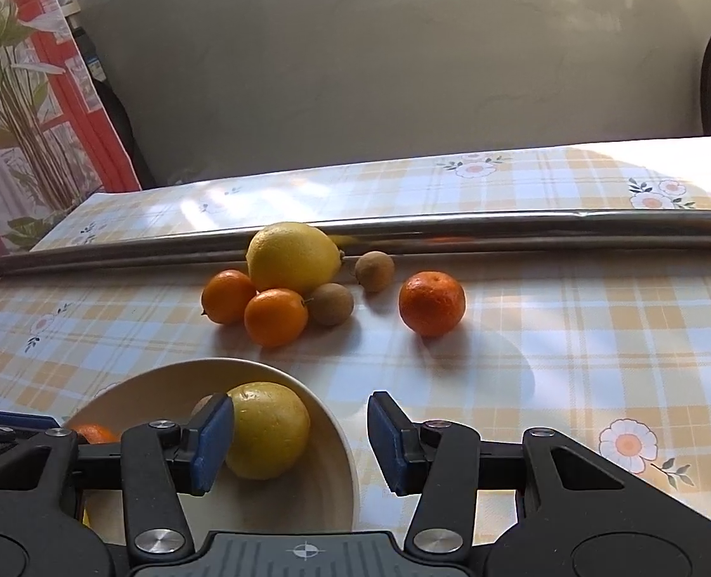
Input: Distance between the surface at <628, 38> and the surface at <392, 573> please
Options: 3.659 m | 2.334 m | 1.490 m
Output: 1.490 m
Input: Of the surface at <392, 573> and the surface at <243, 47>, which lies nearer to the camera?
Options: the surface at <243, 47> | the surface at <392, 573>
Output: the surface at <392, 573>
Input: Give me the difference in range between the surface at <631, 99> and the surface at <658, 417>, the first being farther.
Options: 0.971 m | 1.544 m
Output: 0.971 m
Input: How far away does the surface at <670, 302> sit from the point where this was shot?
Options: 0.249 m | 0.119 m
Output: 0.249 m
Input: From the camera's point of view, how much farther is the surface at <628, 38> than the surface at <702, 301>?
Options: 0.819 m | 0.171 m | 0.078 m | 0.374 m
Output: 0.819 m
Input: Now find how far the surface at <658, 417> is from the surface at <670, 302>.
Options: 0.052 m | 0.148 m | 0.087 m
Output: 0.087 m
